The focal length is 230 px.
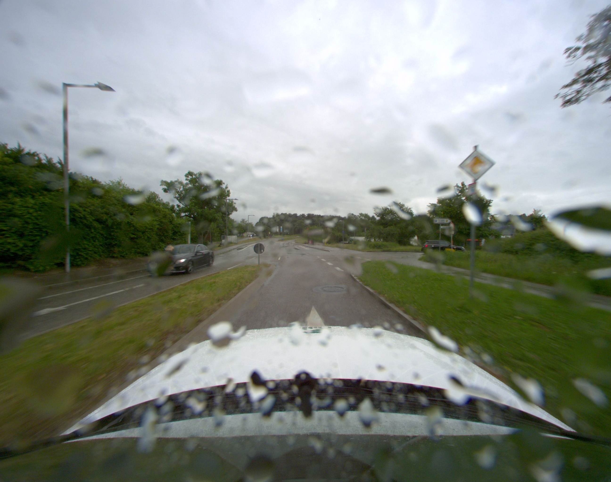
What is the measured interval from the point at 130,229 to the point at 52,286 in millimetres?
5020

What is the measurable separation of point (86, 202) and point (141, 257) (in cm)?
507

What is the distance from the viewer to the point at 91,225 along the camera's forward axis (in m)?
11.2

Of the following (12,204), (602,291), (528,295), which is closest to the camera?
(528,295)

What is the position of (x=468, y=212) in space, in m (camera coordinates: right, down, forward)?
(20.64, -3.50, 29.65)

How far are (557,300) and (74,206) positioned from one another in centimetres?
1663

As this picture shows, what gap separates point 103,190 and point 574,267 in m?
22.1

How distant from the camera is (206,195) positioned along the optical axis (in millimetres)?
35394

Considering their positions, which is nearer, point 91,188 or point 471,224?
point 91,188

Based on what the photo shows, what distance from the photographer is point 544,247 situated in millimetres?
9595

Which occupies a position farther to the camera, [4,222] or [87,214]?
[87,214]

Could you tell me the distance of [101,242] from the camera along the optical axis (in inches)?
466

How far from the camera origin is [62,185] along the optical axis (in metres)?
10.9

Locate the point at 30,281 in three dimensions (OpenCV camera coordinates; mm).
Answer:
(-10386, 1528, 8518)

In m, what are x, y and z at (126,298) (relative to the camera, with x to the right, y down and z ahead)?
(-5.05, 1.61, 6.31)

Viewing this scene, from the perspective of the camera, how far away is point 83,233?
10.4 meters

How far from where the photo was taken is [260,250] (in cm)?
1275

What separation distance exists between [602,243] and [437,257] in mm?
6258

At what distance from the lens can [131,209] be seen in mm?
14797

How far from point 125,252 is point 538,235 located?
21.8 meters

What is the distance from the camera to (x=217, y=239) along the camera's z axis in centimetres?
6611

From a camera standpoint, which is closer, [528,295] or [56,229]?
[528,295]

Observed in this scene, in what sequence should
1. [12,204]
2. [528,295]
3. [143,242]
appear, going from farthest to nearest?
1. [143,242]
2. [12,204]
3. [528,295]
